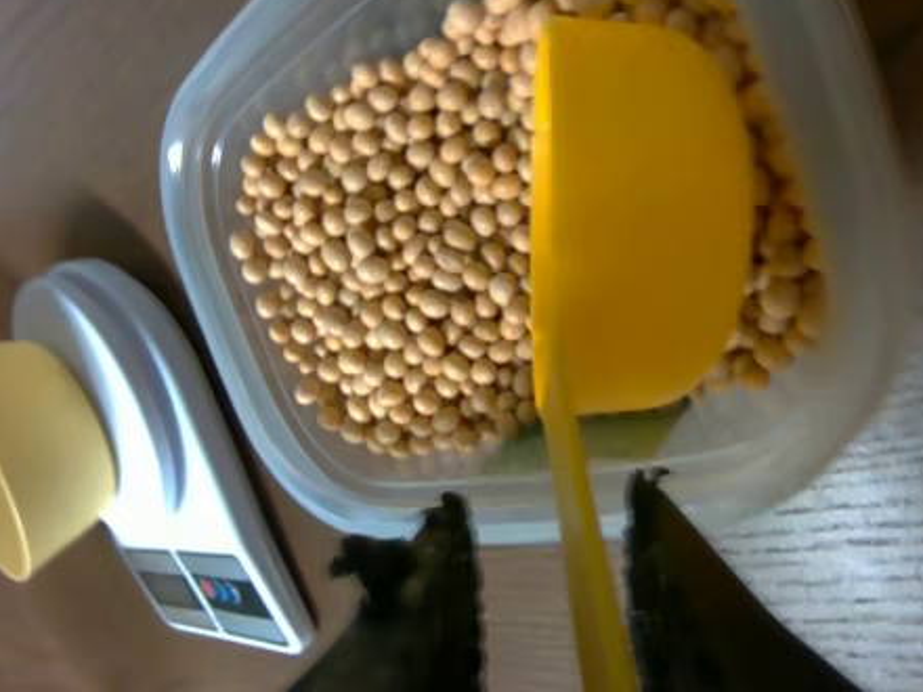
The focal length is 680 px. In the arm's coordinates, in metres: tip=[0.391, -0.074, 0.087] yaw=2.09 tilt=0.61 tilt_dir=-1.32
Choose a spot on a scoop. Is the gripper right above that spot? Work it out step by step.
Scoop: at (645, 175)
Spot straight below the gripper: (659, 440)
Error right in the image ≈ 0.003 m
Error up in the image ≈ 0.051 m
Image right, in the arm's axes = (cos(yaw), sin(yaw)) = (cos(2.09), sin(2.09)) = (-0.496, 0.868)
Image up, in the arm's axes = (-sin(yaw), cos(yaw)) = (-0.868, -0.496)
Move = error right × image right + error up × image up = 0.003 × (-0.496, 0.868) + 0.051 × (-0.868, -0.496) = (-0.046, -0.023) m
New position = tip + move = (0.391, -0.074) + (-0.046, -0.023) = (0.345, -0.097) m
Distance to move = √((-0.046)² + (-0.023)²) = 0.051 m
Lined up (within 0.02 m)? 0.051 ≥ 0.02, so no
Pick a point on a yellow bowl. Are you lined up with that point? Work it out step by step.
Yellow bowl: at (11, 426)
Spot straight below the gripper: (659, 440)
Error right in the image ≈ -0.290 m
Error up in the image ≈ -0.069 m, ignoring height (the point only appears above the landing spot because of the viewpoint)
Image right, in the arm's axes = (cos(yaw), sin(yaw)) = (cos(2.09), sin(2.09)) = (-0.496, 0.868)
Image up, in the arm's axes = (-sin(yaw), cos(yaw)) = (-0.868, -0.496)
Move = error right × image right + error up × image up = -0.290 × (-0.496, 0.868) + (-0.069) × (-0.868, -0.496) = (0.204, -0.217) m
New position = tip + move = (0.391, -0.074) + (0.204, -0.217) = (0.595, -0.291) m
Distance to move = √(0.204² + (-0.217)²) = 0.298 m
Lined up (within 0.02 m)? 0.298 ≥ 0.02, so no
